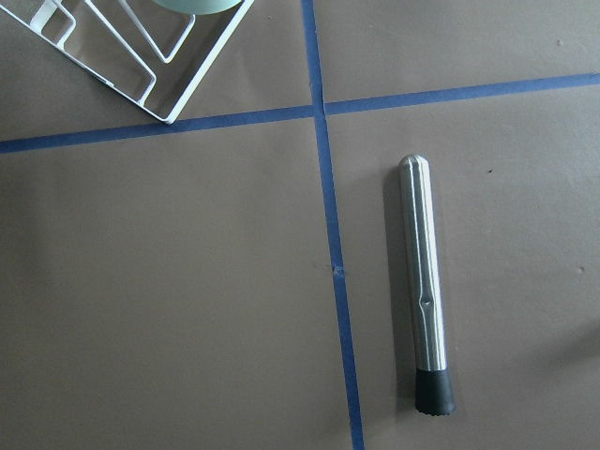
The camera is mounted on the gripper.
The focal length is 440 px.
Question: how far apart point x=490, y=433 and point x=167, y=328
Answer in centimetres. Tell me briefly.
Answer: 28.8 centimeters

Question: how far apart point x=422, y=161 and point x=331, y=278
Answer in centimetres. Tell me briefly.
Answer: 12.0 centimeters

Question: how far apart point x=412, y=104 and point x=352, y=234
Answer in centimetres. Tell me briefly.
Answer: 11.9 centimeters

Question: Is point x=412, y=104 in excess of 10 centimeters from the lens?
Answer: Yes.

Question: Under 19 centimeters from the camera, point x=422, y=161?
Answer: No.

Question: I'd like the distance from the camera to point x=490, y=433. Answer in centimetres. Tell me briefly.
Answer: About 37.1 centimeters.

